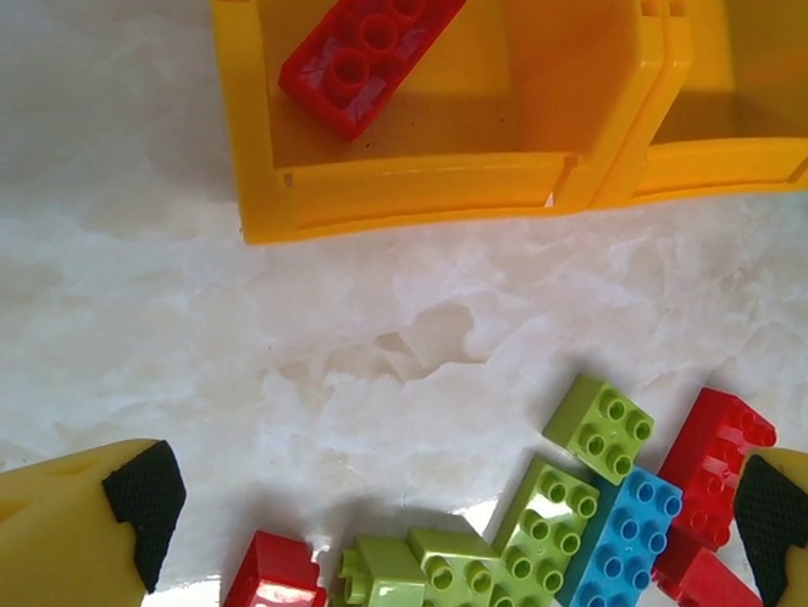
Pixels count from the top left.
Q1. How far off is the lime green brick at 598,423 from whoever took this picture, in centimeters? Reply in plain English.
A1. The lime green brick at 598,423 appears at a camera distance of 22.7 cm.

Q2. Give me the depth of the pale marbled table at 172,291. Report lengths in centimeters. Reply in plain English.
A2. Along the camera's viewing axis, the pale marbled table at 172,291 is 18.9 cm out.

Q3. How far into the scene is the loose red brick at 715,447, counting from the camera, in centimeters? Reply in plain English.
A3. The range from the camera to the loose red brick at 715,447 is 25.0 cm.

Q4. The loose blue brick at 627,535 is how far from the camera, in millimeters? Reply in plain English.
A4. The z-distance from the camera to the loose blue brick at 627,535 is 231 mm.

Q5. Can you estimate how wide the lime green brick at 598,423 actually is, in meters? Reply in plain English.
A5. The breadth of the lime green brick at 598,423 is about 0.037 m.

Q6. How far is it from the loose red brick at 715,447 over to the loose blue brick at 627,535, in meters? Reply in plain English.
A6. The loose blue brick at 627,535 lies at a distance from the loose red brick at 715,447 of about 0.057 m.

